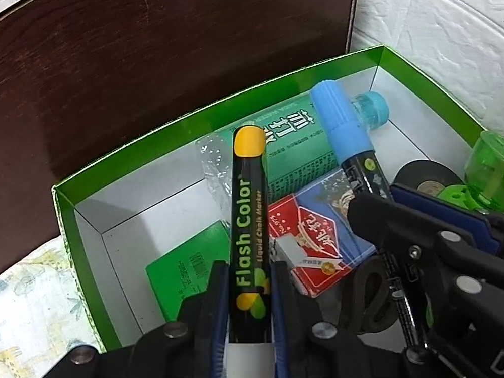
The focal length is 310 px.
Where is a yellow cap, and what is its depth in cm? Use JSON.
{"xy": [250, 140], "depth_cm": 13.0}
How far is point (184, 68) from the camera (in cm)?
15.9
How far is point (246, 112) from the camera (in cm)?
19.4
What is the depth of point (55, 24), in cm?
9.7
